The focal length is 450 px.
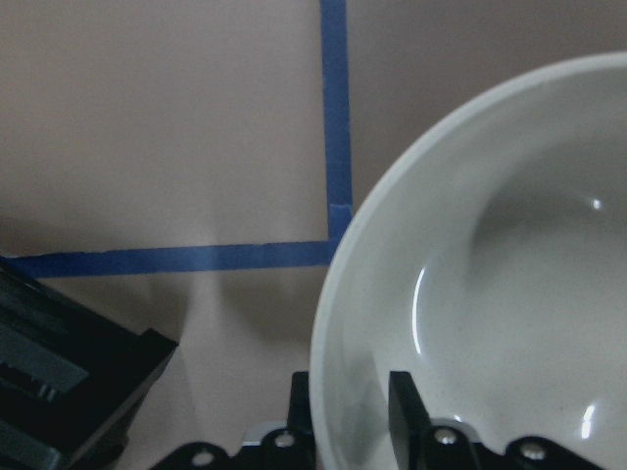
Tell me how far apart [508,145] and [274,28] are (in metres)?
0.096

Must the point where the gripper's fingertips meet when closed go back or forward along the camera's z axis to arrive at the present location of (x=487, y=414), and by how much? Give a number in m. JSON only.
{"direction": "forward", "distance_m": 0.019}

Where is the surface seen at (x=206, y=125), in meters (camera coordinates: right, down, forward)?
(-0.043, -0.043, 0.176)

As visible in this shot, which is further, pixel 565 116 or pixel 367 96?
pixel 367 96

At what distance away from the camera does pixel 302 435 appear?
0.117 meters

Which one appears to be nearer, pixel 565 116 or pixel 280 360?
pixel 565 116

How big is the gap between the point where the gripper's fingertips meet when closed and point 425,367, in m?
0.035

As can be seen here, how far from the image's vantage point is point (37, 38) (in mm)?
174

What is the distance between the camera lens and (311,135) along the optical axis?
17.6 centimetres

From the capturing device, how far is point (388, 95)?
174 mm

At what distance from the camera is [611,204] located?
16.6 centimetres

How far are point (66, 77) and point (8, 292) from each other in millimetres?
84

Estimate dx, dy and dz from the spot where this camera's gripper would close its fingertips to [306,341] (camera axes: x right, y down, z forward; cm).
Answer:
(-1.6, -1.5, 2.3)

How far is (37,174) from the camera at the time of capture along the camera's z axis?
0.178 metres

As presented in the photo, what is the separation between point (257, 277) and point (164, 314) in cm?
4.1

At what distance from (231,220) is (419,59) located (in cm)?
9.5

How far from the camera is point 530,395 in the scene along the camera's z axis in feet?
0.588

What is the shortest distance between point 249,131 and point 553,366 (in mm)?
150

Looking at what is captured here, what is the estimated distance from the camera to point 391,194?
121mm

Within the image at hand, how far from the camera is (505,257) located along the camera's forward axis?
0.174 m

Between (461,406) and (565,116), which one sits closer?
(565,116)

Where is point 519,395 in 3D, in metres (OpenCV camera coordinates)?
(0.080, 0.063, 0.179)

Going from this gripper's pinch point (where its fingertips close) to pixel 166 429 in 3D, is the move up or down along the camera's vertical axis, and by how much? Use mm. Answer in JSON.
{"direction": "down", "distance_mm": 22}

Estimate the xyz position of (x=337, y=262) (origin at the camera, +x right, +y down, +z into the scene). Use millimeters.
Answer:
(5, 7, 115)

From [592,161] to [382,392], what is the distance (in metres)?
0.108
